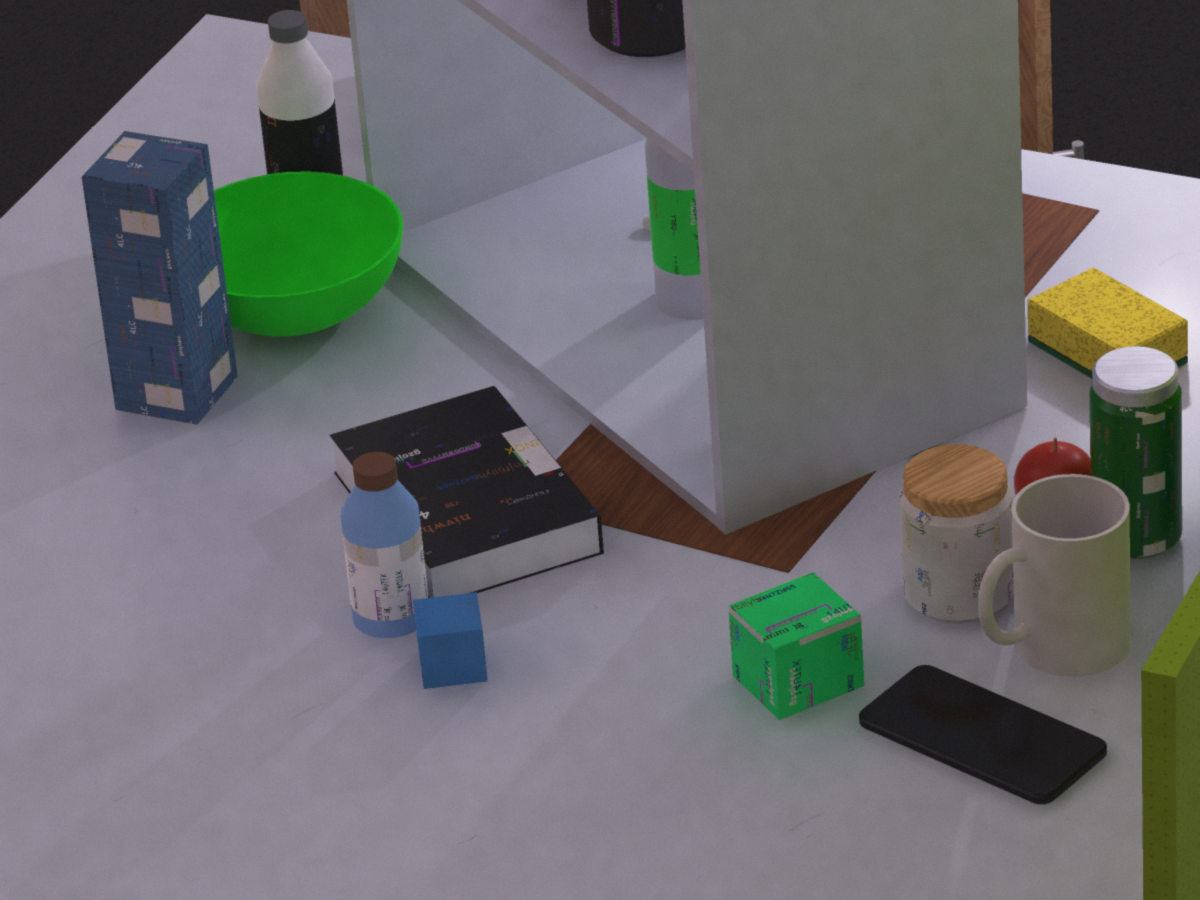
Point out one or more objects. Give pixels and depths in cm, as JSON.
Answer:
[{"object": "cube", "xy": [450, 640], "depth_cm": 342.7}, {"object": "book", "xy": [479, 492], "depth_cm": 358.2}]

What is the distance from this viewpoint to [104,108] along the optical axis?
5885mm

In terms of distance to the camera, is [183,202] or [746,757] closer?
[746,757]

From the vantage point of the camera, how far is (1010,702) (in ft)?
11.075

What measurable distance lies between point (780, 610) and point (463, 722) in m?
0.230

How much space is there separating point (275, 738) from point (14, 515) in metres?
0.356

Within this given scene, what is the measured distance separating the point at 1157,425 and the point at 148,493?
75.2cm

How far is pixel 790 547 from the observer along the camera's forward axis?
3556mm

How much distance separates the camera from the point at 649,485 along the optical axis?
3633 millimetres

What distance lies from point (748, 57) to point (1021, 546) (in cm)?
37.9

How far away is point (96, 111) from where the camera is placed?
588.0 centimetres

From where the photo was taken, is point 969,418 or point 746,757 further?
point 969,418

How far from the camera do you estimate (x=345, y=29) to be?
178.37 inches

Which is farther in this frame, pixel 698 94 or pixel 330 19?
pixel 330 19

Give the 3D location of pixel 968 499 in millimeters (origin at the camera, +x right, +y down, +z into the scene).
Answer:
(252, 34, 3411)

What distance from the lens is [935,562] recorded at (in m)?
3.439

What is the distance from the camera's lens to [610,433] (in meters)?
3.682

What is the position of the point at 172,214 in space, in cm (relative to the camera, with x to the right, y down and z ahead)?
(-31.2, -17.2, 364.5)
